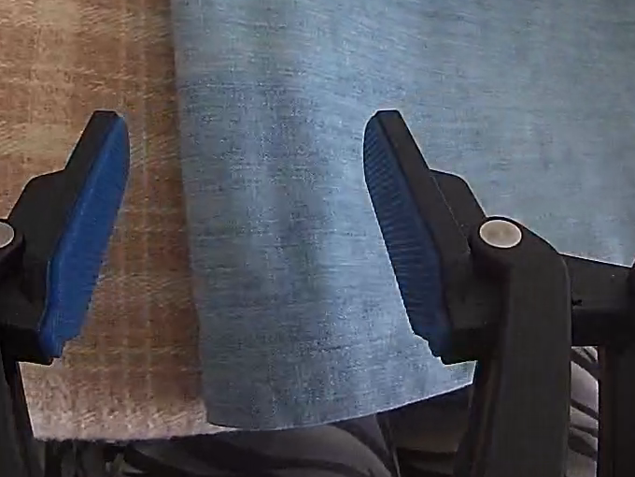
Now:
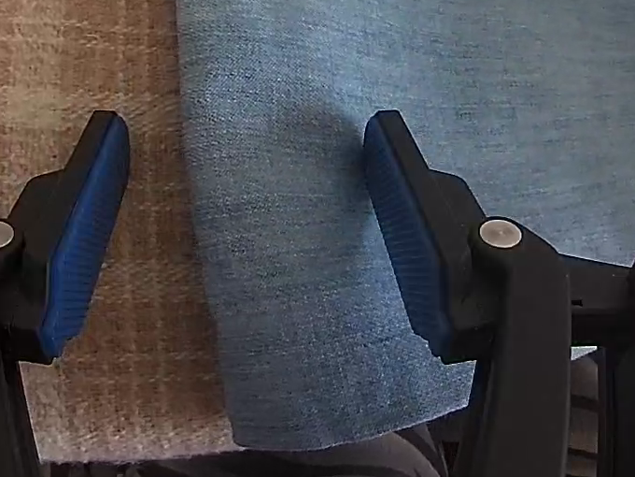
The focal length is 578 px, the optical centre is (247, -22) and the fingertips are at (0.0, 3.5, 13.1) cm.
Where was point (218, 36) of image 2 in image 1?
[209, 88]
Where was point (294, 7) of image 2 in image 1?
[276, 58]
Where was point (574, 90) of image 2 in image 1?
[518, 137]
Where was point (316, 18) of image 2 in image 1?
[296, 66]
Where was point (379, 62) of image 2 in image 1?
[353, 101]
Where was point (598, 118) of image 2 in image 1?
[539, 162]
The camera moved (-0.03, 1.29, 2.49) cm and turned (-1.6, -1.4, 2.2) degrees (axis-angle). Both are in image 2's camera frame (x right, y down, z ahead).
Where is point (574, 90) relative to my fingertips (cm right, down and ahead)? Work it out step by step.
In image 1: (518, 137)
Lens distortion: too large to triangulate
Estimated depth ≈ 16.4 cm
Right of the camera ≈ 10.7 cm
Down from the camera ≈ 3.6 cm
From the fingertips = (right, down, depth) - fingertips = (10.7, 3.6, 16.4) - (0.0, 3.5, 13.1) = (10.7, 0.1, 3.3) cm
Between the fingers? no
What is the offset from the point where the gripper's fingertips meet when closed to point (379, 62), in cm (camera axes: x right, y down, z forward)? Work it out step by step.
In image 1: (353, 101)
Lens distortion: too large to triangulate
Estimated depth ≈ 14.1 cm
Right of the camera = (x - centre x) × depth / focal length = (379 - 247) × 14.1 / 578 = 3.2 cm
Down from the camera = (y - centre y) × depth / focal length = (62 - (-22)) × 14.1 / 578 = 2.0 cm
From the fingertips = (right, down, depth) - fingertips = (3.2, 2.0, 14.1) - (0.0, 3.5, 13.1) = (3.2, -1.5, 1.0) cm
Between the fingers? maybe
